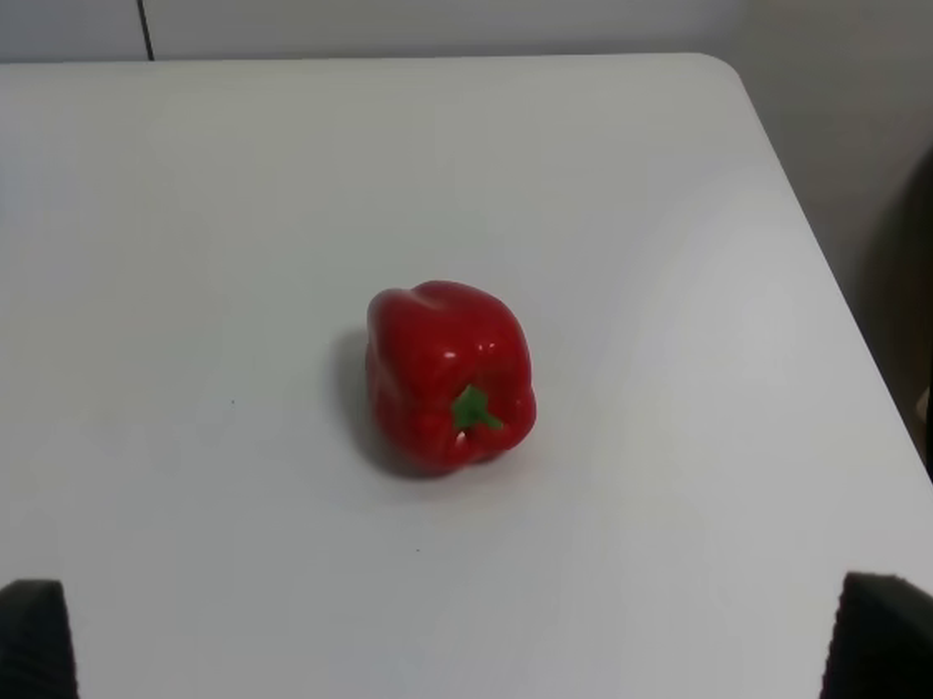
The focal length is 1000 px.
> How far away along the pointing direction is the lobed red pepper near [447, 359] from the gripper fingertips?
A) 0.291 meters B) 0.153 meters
A
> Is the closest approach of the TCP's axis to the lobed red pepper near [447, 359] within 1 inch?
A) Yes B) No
B
